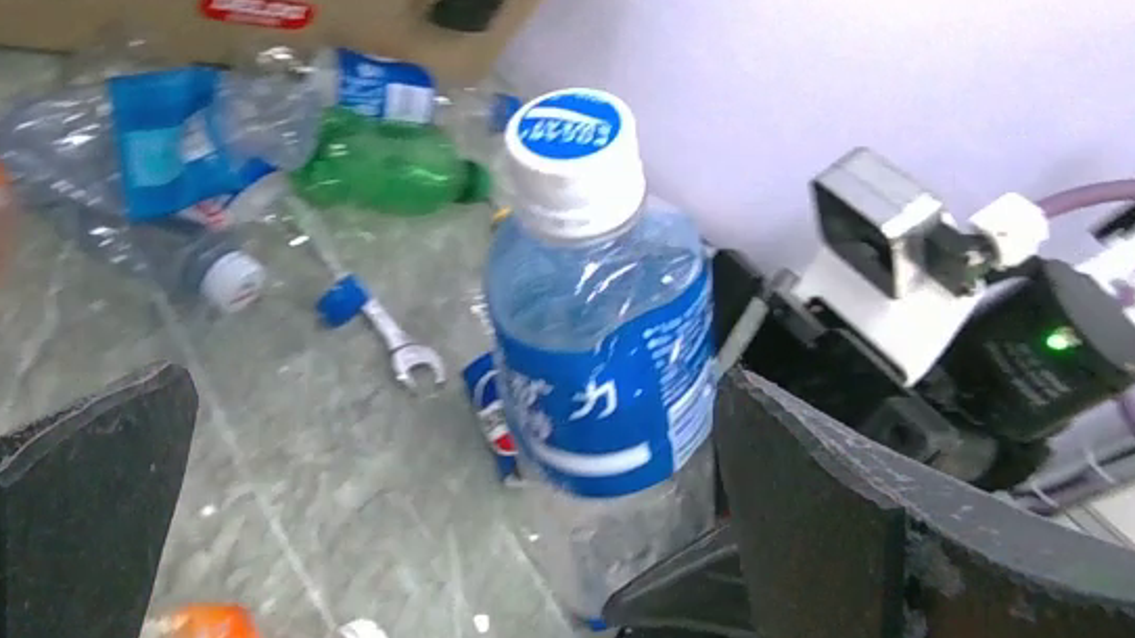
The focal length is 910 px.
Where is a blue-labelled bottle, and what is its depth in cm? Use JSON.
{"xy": [590, 377], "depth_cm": 22.6}
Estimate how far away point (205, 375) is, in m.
0.502
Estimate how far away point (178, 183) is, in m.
0.489
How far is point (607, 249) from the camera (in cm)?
21.6
